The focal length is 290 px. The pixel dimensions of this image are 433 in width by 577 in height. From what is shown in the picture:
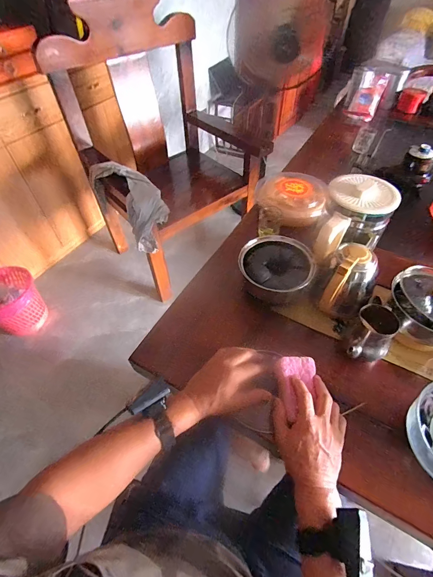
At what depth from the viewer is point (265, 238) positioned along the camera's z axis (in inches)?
26.18

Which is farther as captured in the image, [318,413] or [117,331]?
[117,331]

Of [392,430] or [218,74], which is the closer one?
[392,430]

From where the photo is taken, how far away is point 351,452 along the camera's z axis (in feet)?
1.846

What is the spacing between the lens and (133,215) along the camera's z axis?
1.042 meters

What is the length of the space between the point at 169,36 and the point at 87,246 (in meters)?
1.123

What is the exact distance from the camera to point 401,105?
1264mm

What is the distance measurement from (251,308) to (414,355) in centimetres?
34.5

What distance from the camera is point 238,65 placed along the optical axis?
2141mm

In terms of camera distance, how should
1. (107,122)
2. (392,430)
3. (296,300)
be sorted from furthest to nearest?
(107,122) → (296,300) → (392,430)

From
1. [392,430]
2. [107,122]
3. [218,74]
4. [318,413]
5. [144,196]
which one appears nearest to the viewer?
[318,413]

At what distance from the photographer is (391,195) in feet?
2.077

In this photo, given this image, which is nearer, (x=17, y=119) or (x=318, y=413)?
(x=318, y=413)

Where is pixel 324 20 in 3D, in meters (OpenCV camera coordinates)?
(0.761, -1.896, 2.066)

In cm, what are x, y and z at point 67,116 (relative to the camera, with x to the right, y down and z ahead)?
(-60.7, -70.1, 118.9)

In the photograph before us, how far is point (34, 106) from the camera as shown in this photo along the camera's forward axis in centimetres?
130.7

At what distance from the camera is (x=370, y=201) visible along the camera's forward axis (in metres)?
0.626

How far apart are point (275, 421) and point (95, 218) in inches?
67.19

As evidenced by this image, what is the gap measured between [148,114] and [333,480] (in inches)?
59.48

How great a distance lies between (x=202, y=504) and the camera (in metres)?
0.608

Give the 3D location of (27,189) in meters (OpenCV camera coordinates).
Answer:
(-0.955, -0.501, 1.482)

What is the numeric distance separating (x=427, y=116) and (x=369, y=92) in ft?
0.951

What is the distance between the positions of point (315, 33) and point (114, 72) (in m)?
1.656
